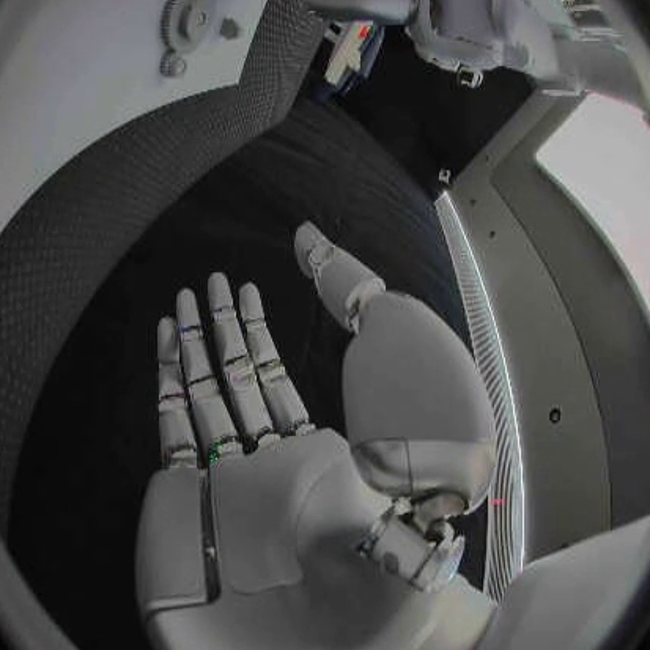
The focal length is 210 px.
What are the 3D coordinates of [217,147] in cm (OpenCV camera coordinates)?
(-18.8, -25.1, 29.3)

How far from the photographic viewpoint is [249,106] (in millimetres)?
304

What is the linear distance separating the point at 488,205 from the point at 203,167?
2.55m

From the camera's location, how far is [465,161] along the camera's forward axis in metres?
2.12

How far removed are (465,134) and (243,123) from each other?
9.791 ft

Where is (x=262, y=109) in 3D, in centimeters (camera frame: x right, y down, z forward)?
(-13.7, -38.3, 36.2)

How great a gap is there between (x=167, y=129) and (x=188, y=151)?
68mm

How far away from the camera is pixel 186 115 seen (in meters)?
0.17

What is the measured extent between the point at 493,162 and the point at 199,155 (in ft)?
9.81

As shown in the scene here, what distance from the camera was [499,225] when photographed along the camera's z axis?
1.56 m

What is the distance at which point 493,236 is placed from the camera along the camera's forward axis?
5.257 feet

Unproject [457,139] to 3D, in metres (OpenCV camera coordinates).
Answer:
(1.699, -1.843, 1.980)

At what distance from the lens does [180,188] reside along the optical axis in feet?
0.83

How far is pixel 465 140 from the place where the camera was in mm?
1972

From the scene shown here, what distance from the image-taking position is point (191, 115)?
18.1cm

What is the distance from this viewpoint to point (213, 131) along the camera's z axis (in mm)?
250

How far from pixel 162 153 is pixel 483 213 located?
2.58m
